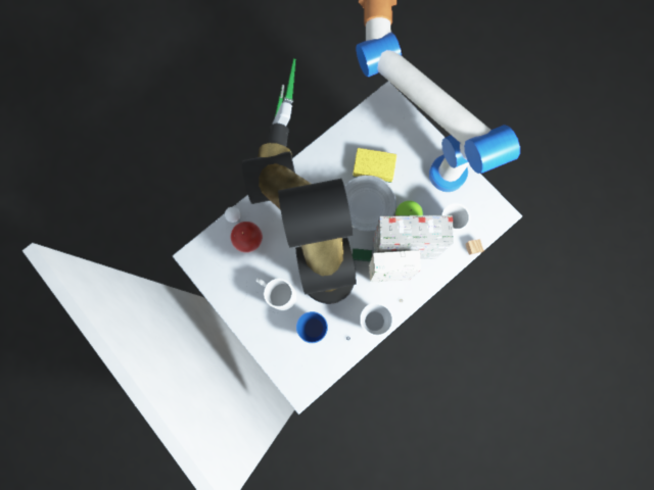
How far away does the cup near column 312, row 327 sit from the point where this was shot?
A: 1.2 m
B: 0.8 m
A
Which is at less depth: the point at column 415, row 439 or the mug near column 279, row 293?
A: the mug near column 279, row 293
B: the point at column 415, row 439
A
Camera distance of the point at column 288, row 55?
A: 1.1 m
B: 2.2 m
B
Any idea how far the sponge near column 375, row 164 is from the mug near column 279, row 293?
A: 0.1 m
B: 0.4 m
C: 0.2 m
B
